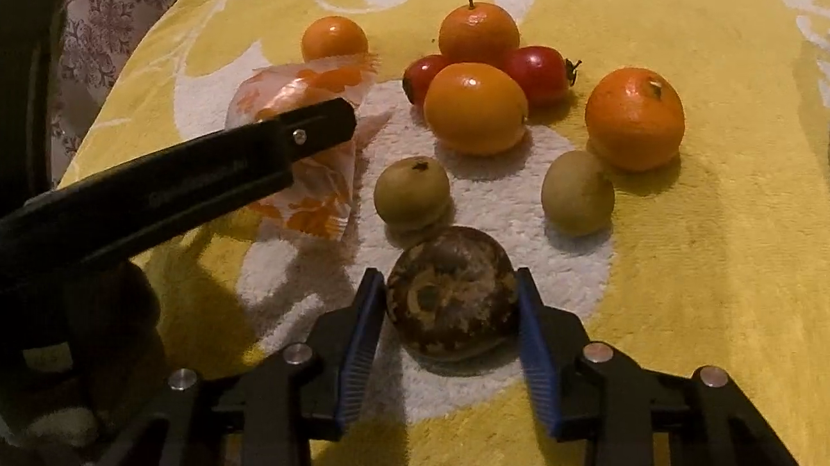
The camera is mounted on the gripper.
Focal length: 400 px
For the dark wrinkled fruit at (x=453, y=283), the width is 0.038 meters.
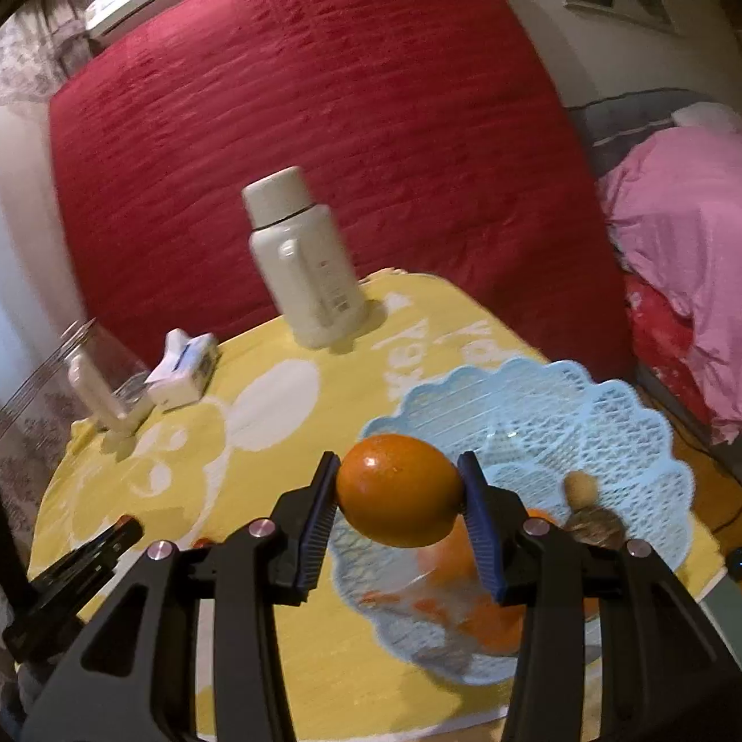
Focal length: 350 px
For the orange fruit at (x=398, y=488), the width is 0.040 meters.
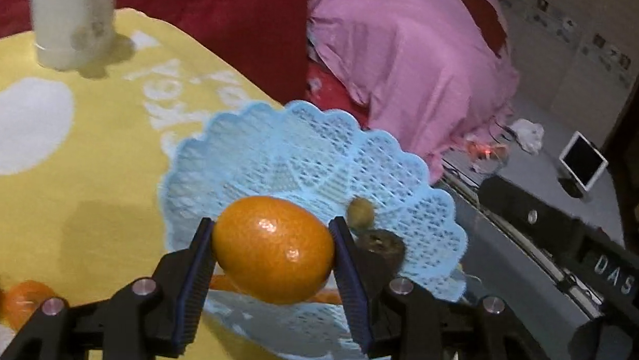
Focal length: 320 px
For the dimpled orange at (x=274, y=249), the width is 0.045 meters.
